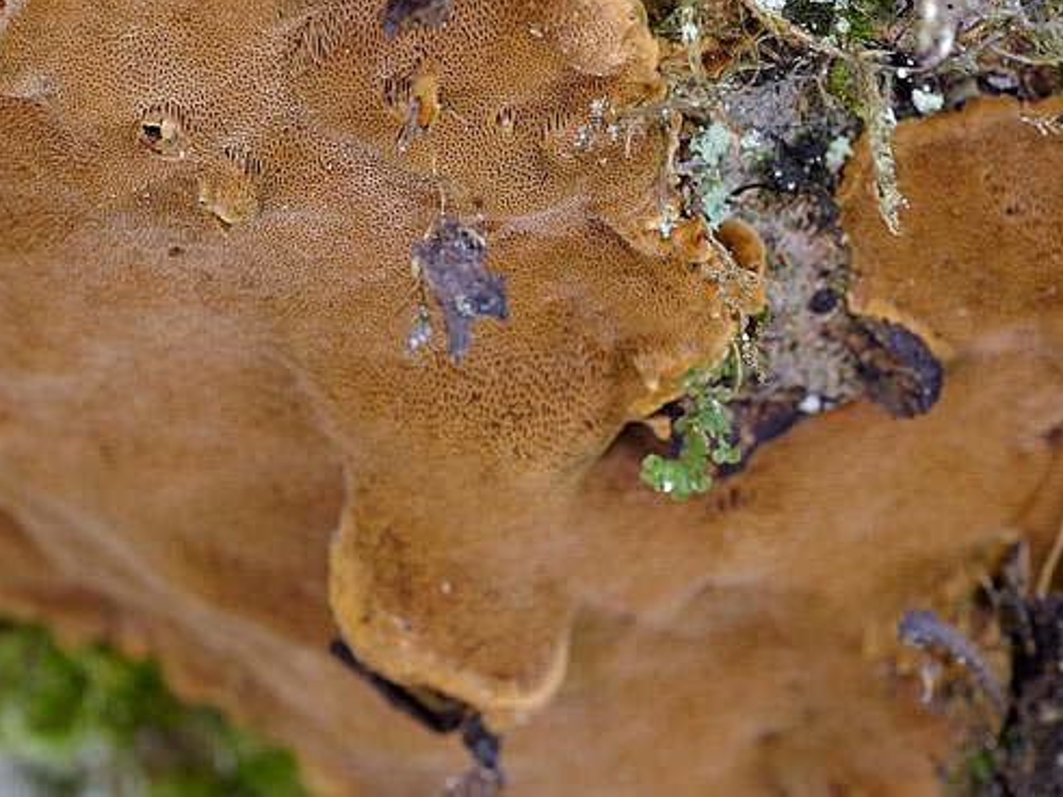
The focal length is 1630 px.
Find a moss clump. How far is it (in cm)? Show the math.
Location: (698, 434)
Endpoints: (674, 499), (735, 354)
Size in the image = sqrt((735 - 674)**2 + (499 - 354)**2) = 157 px
Physical size ~ 1.1 cm
Depth = focal length * physical size / size in the image = 1630 * 1.1 / 157 = 11.4 cm
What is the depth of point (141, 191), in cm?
11.1
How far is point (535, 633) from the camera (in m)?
0.123
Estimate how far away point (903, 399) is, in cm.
12.0
